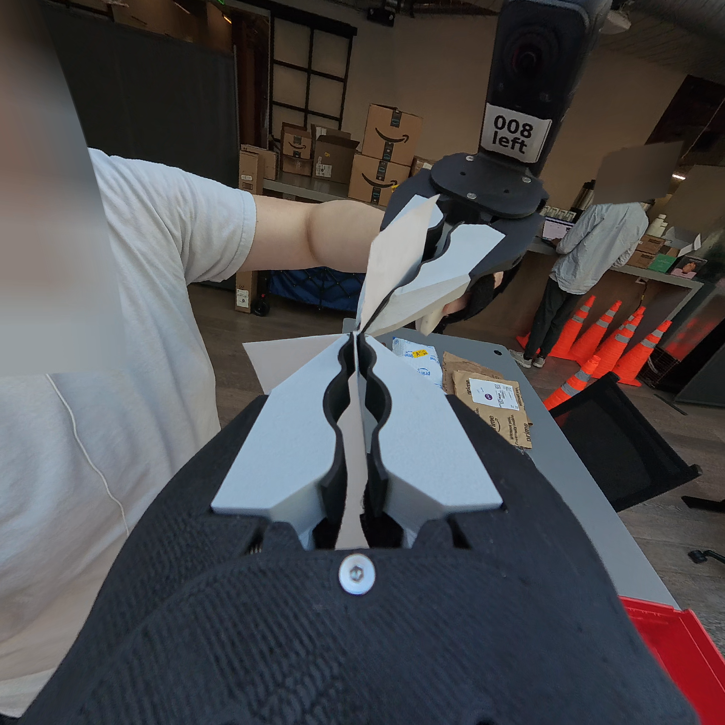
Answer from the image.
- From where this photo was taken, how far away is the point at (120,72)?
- 82.2 in
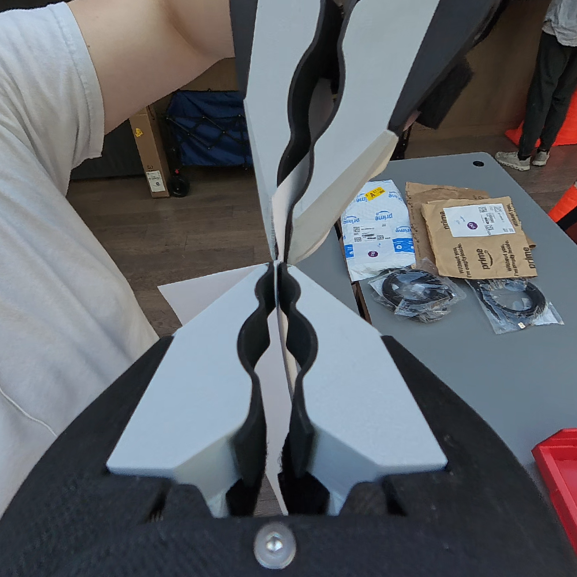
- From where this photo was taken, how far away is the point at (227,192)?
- 108.8 in
